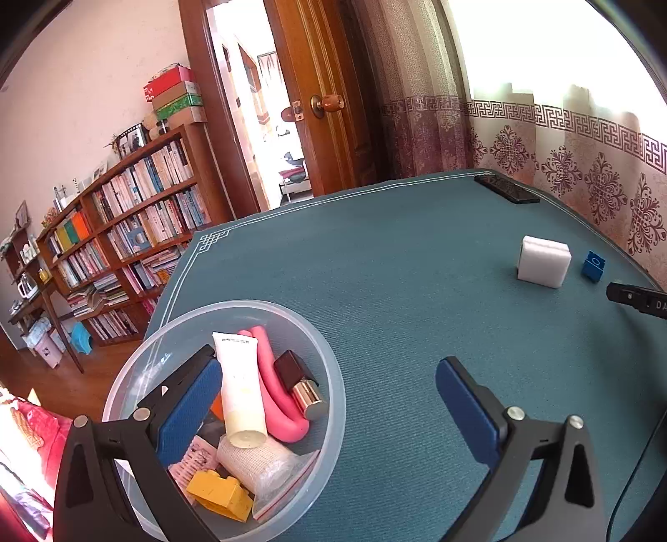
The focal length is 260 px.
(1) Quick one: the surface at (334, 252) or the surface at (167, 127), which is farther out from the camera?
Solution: surface at (167, 127)
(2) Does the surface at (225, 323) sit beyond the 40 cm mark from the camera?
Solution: Nope
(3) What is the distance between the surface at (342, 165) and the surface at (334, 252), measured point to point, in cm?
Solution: 52.0
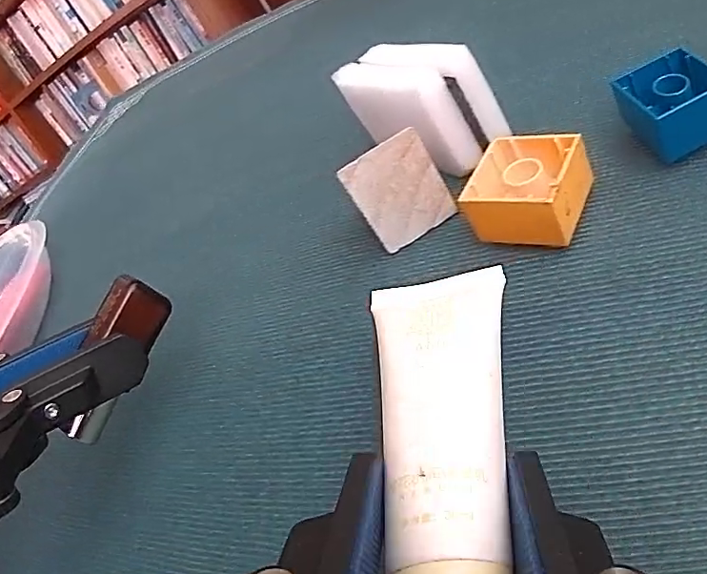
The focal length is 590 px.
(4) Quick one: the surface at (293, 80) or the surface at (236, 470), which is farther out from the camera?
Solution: surface at (293, 80)
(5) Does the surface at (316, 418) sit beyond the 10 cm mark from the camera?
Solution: Yep
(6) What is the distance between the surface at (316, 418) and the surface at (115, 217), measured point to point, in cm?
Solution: 28.5
